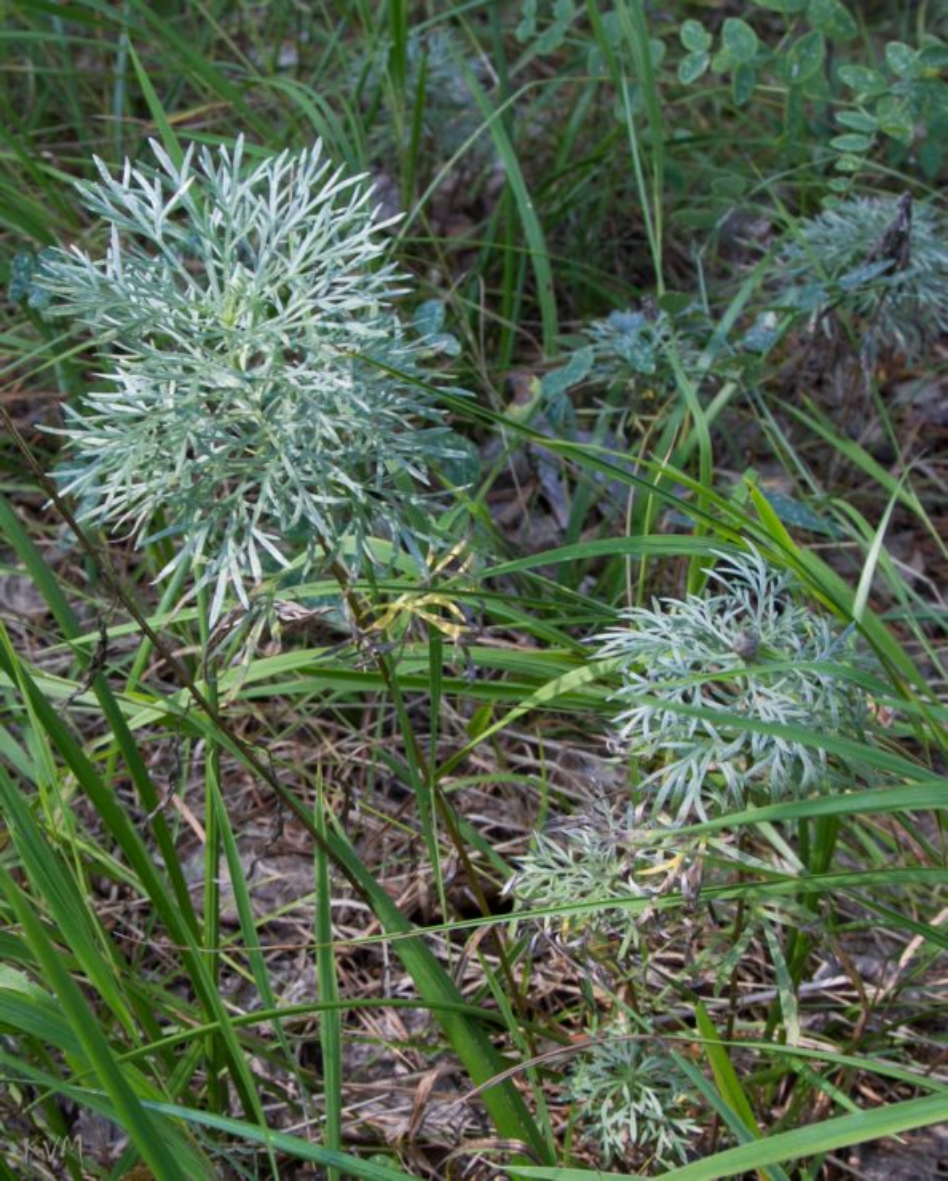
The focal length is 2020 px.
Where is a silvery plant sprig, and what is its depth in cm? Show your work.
Location: (246, 367)
Opposite edges: (189, 147), (304, 573)
Size in pixels = √((304 − 189)² + (573 − 147)²) = 441 px
True size ≈ 14.0 cm
Depth = focal length × true size ÷ size in pixels = 2020 × 14.0 ÷ 441 = 64.1 cm
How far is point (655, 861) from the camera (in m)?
0.673
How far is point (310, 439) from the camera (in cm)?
63.7
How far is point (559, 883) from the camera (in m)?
0.688
